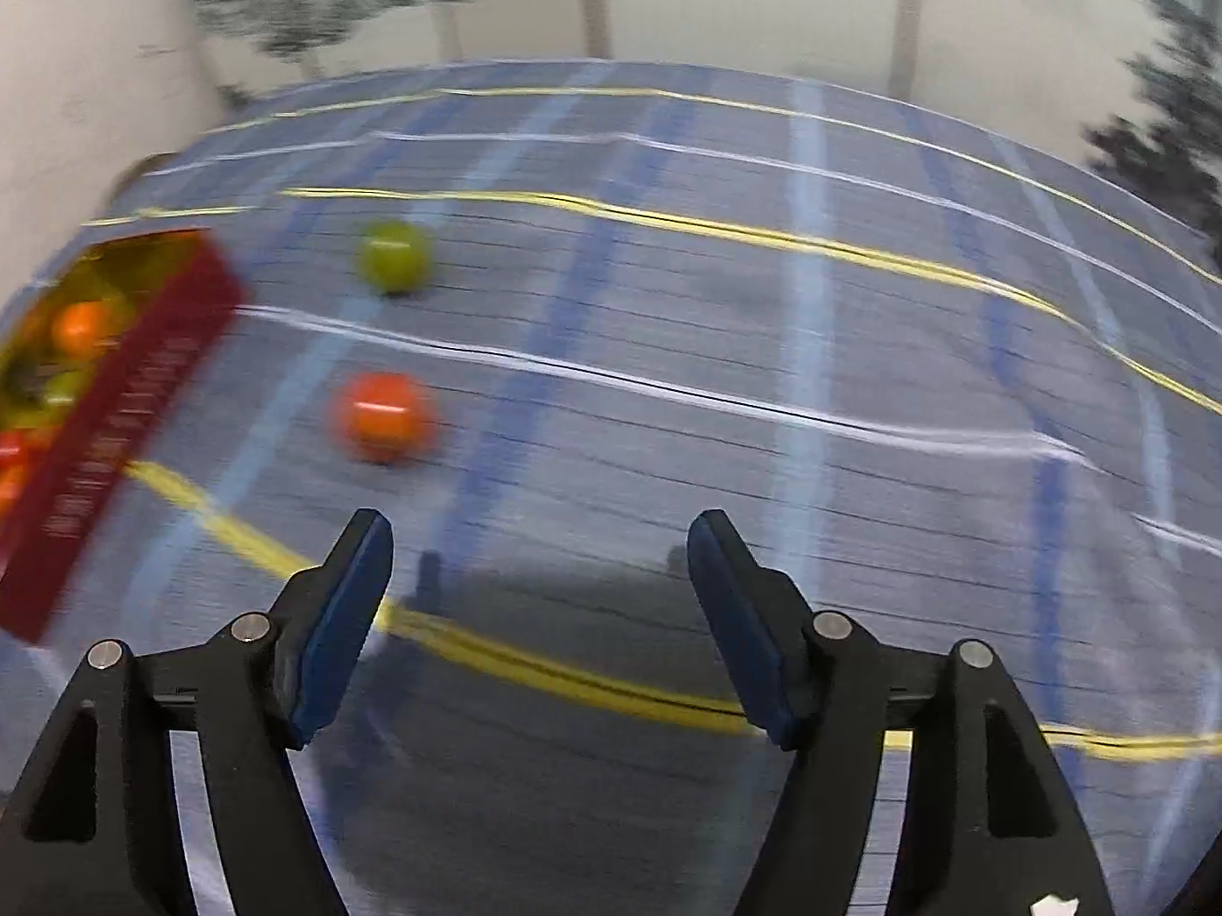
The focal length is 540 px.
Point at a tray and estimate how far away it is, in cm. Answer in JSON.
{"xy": [103, 415], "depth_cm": 18.2}
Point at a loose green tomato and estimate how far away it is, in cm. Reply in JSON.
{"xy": [394, 257], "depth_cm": 23.7}
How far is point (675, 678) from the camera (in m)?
0.13
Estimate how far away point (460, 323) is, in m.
0.24
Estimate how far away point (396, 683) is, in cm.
13.6
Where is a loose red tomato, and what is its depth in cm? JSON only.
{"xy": [385, 415], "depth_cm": 17.3}
